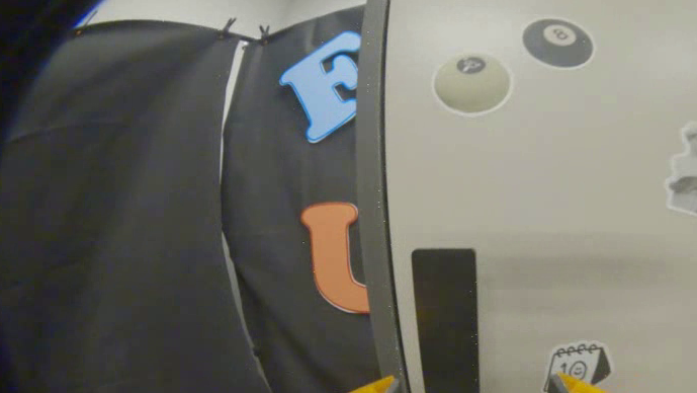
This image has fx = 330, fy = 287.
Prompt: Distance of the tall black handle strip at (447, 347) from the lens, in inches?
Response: 7.0

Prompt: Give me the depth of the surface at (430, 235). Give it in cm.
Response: 18.7

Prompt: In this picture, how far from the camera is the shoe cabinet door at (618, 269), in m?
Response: 0.130

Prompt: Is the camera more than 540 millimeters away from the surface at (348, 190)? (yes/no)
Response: yes

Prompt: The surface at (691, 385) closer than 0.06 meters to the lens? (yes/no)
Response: no

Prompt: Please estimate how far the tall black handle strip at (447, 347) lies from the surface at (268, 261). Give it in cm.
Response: 78.6

